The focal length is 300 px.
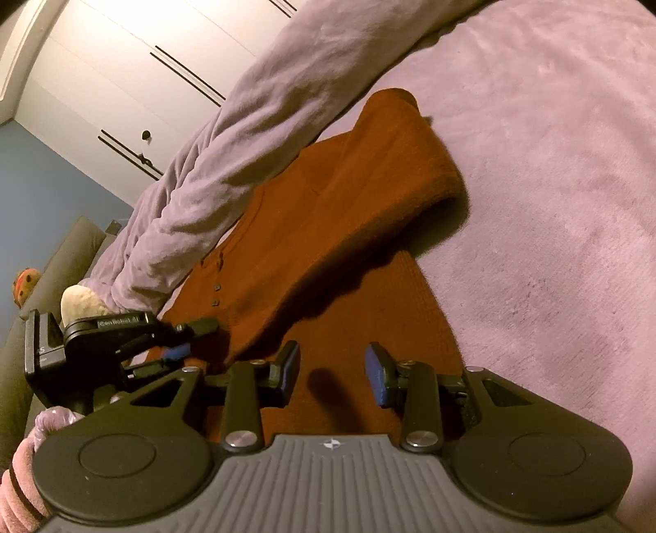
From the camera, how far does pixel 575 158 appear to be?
0.123 m

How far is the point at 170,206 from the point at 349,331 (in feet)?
1.802

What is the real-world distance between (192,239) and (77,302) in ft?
1.331

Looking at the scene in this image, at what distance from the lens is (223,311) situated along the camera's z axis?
334mm

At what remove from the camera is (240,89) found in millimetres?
449

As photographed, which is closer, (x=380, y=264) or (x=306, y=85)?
(x=380, y=264)

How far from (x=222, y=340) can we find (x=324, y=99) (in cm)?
35.9

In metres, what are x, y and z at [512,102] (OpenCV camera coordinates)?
(0.143, -0.136, 0.182)

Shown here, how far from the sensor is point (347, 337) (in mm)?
161

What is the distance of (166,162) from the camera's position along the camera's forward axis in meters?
2.066

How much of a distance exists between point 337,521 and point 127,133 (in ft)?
8.677

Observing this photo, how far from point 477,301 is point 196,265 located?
0.506 metres

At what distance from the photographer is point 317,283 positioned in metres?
0.185

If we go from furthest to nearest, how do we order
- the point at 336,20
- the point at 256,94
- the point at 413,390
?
the point at 256,94
the point at 336,20
the point at 413,390

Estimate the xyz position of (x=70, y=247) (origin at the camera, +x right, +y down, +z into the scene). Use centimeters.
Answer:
(-161.8, -17.3, 137.3)

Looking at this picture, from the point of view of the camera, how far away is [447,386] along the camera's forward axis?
0.286ft

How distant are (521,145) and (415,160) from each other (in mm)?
78

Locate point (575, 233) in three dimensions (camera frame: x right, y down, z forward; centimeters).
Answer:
(11.4, -2.0, 10.8)

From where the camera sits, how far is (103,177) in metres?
1.986

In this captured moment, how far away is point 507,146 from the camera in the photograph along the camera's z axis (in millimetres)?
165

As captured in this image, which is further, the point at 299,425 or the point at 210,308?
the point at 210,308

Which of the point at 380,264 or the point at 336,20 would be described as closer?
the point at 380,264

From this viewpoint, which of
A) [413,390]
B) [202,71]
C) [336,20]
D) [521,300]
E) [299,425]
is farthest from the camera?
[202,71]
